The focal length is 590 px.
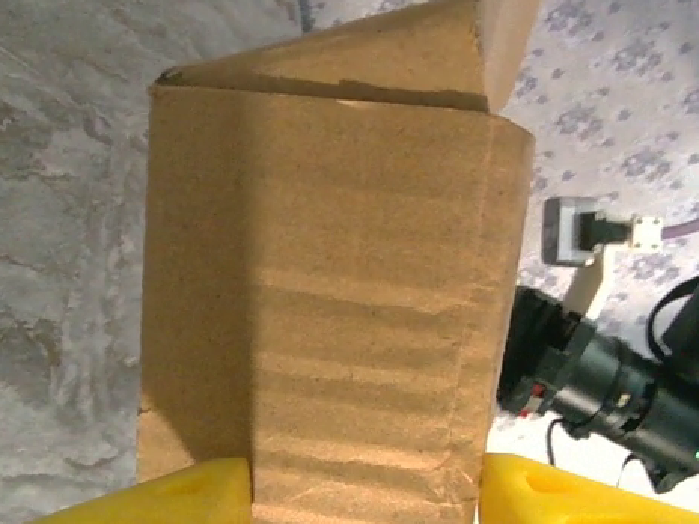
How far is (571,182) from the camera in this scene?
0.675m

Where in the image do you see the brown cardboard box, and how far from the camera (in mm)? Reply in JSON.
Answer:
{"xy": [332, 356], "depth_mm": 94}

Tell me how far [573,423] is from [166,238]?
0.319 meters

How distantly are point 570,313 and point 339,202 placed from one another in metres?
0.277

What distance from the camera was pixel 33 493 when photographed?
33.4 cm

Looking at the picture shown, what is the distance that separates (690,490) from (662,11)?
502 mm

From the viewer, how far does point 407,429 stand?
0.094 meters

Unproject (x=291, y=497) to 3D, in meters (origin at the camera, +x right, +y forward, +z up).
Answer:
(-0.010, 0.097, -0.039)

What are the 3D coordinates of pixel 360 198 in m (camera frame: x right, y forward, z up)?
(0.002, 0.091, 0.010)

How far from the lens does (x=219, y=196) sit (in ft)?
0.304

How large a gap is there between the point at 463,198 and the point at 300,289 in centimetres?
2.9

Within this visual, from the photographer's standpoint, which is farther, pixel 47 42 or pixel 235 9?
pixel 235 9

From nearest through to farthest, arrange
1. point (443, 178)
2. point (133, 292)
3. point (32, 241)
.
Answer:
point (443, 178), point (32, 241), point (133, 292)

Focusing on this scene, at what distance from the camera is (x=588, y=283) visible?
1.127 feet

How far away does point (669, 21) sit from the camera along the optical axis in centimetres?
61.5

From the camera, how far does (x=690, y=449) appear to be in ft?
1.097

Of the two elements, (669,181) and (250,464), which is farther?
(669,181)

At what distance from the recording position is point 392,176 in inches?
3.55
